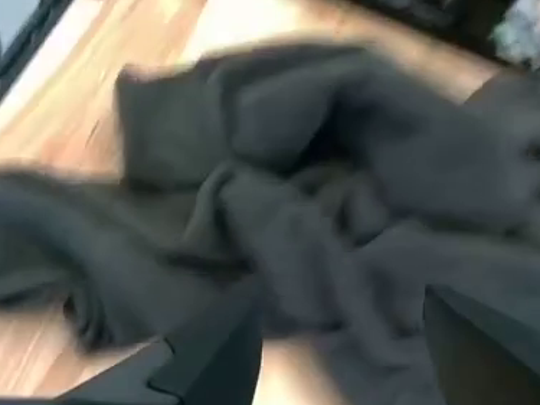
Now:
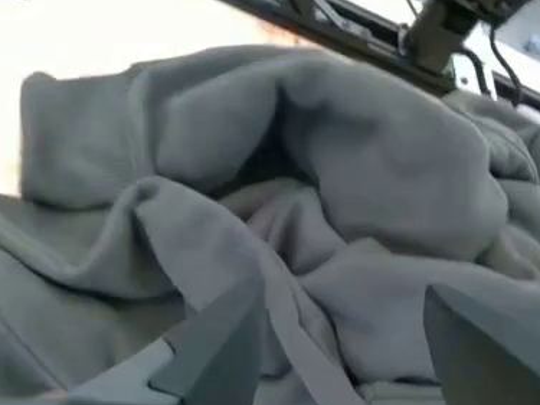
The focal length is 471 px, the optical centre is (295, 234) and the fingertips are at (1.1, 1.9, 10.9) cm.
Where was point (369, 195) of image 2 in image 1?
[413, 181]
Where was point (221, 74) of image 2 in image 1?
[283, 73]
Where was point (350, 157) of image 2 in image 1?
[396, 149]
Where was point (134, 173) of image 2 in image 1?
[216, 159]
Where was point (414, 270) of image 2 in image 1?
[449, 247]
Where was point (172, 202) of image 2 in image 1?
[246, 191]
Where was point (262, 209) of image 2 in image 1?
[324, 187]
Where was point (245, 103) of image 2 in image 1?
[305, 102]
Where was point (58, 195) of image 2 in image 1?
[155, 179]
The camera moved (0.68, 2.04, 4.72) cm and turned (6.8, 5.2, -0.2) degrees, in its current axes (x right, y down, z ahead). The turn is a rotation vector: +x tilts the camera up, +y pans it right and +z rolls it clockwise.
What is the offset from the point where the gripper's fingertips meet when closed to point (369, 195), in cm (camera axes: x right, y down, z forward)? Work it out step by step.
Same point in image 1: (413, 181)
Lens distortion: small
With the camera's turn undone = (413, 181) rotated by (-6.8, -5.2, 0.2) degrees = (368, 238)
Shift in y = 238 − 195 = 43 px
Pixels from centre = 238 − 234 = 4 px
Depth = (focal length × move down − pixels from centre × move ahead) / shift = (471 × 2.04 − 4 × 4.72) / 43 = (960.84 − 18.88) / 43 = 941.96 / 43 = 21.9 cm
Right of the camera = (x − centre x) × depth / focal length = (369 − 295) × 21.9 / 471 = 3.4 cm
Down from the camera = (y − centre y) × depth / focal length = (195 − 234) × 21.9 / 471 = -1.8 cm
From the fingertips = (right, down, depth) − fingertips = (3.4, -1.8, 21.9) − (1.1, 1.9, 10.9) = (2.3, -3.7, 11.0) cm
Would closing now pinch that exact spot? no
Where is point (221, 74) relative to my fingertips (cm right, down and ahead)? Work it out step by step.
Same point in image 1: (283, 73)
Lens distortion: small
With the camera's turn undone = (283, 73) rotated by (-6.8, -5.2, 0.2) degrees = (242, 132)
Shift in y = 132 − 74 = 58 px
Pixels from centre = 132 − 234 = -102 px
Depth = (focal length × move down − pixels from centre × move ahead) / shift = (471 × 2.04 − (-102) × 4.72) / 58 = (960.84 − (-481.44)) / 58 = 1442.28 / 58 = 24.9 cm
Right of the camera = (x − centre x) × depth / focal length = (221 − 295) × 24.9 / 471 = -3.9 cm
Down from the camera = (y − centre y) × depth / focal length = (74 − 234) × 24.9 / 471 = -8.5 cm
From the fingertips = (right, down, depth) − fingertips = (-3.9, -8.5, 24.9) − (1.1, 1.9, 10.9) = (-5.0, -10.4, 14.0) cm
Would closing now pinch that exact spot? no
